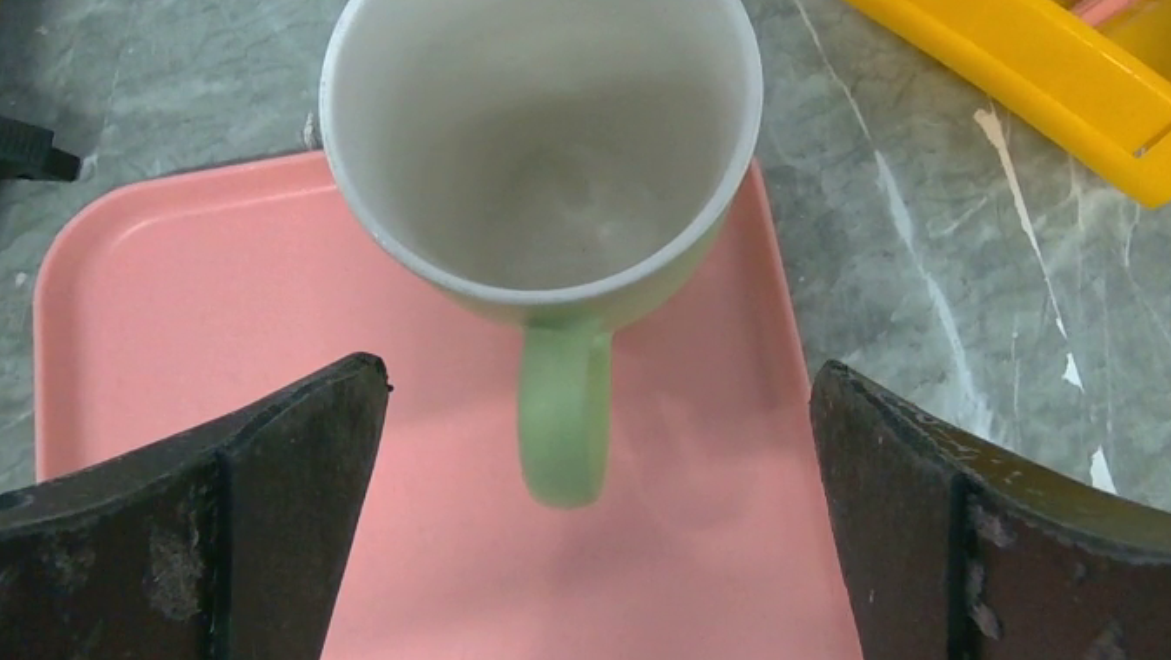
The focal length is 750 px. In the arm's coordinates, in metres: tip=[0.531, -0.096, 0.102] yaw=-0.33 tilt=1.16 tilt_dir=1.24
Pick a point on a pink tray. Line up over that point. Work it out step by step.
Pink tray: at (218, 281)
Spot straight below the gripper: (593, 369)
Error right in the image ≈ -0.120 m
Error up in the image ≈ 0.038 m
Image right, in the arm's axes = (cos(yaw), sin(yaw)) = (cos(-0.33), sin(-0.33)) = (0.946, -0.324)
Image up, in the arm's axes = (-sin(yaw), cos(yaw)) = (0.324, 0.946)
Move = error right · image right + error up · image up = -0.120 · (0.946, -0.324) + 0.038 · (0.324, 0.946) = (-0.101, 0.075) m
New position = tip + move = (0.531, -0.096) + (-0.101, 0.075) = (0.430, -0.021) m
Distance to move = √((-0.101)² + 0.075²) = 0.126 m
Lined up before the move (within 0.02 m)? 0.126 ≥ 0.02, so no
